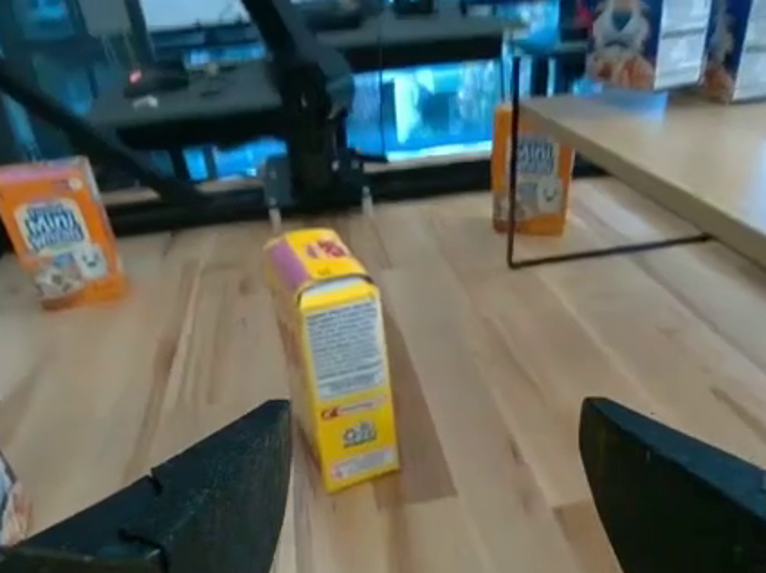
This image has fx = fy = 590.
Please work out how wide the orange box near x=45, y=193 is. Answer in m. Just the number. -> 0.077
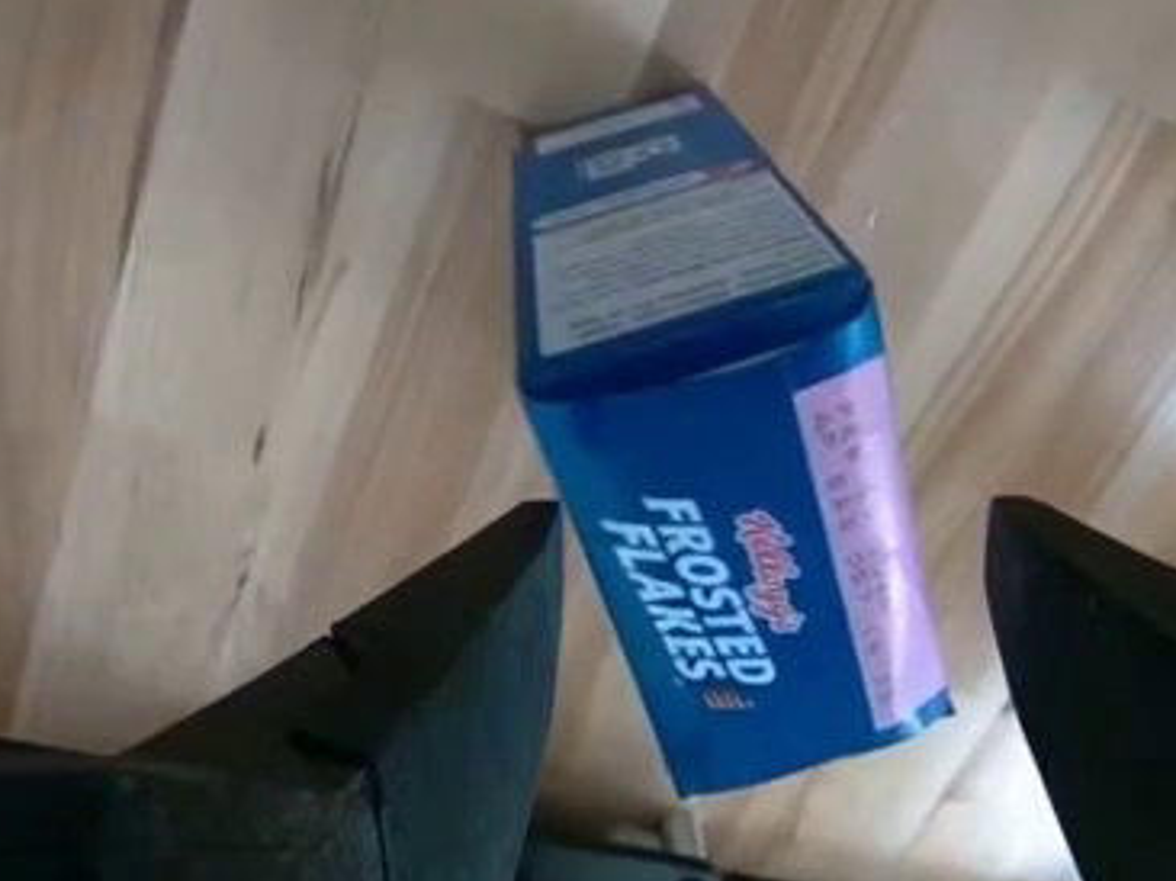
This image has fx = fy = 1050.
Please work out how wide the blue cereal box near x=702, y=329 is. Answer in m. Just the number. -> 0.040
